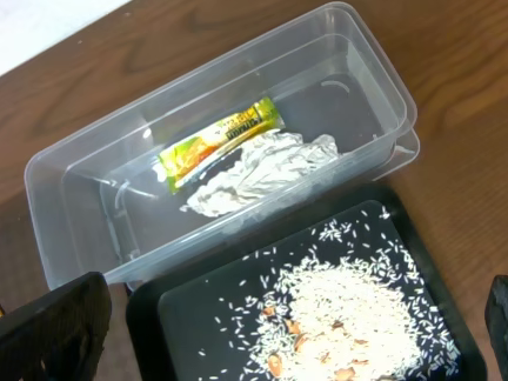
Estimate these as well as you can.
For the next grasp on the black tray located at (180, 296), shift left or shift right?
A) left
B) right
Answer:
A
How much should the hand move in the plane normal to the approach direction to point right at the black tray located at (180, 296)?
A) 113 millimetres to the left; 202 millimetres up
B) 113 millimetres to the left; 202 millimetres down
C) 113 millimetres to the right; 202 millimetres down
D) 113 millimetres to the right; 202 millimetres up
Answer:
B
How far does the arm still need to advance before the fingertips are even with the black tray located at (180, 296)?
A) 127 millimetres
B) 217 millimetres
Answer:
B
